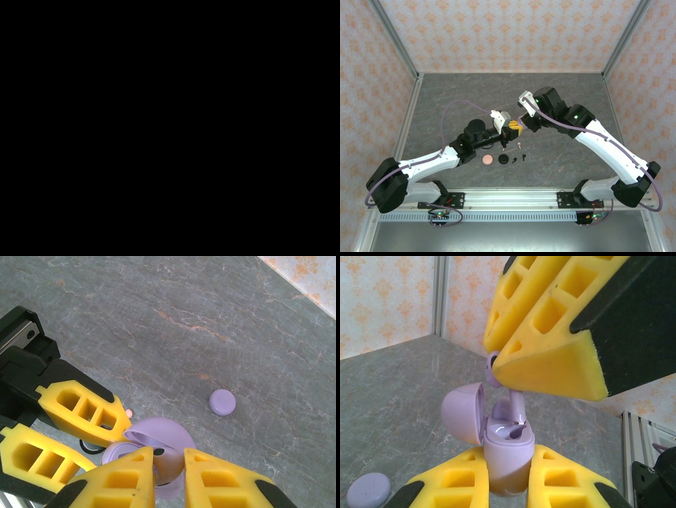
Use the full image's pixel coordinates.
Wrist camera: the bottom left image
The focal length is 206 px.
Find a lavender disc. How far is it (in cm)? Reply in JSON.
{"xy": [223, 401], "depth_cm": 37.5}
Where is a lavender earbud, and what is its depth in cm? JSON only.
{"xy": [169, 465], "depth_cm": 8.6}
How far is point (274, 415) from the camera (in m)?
0.40
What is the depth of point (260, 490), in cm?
5.8
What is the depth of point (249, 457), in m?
0.37
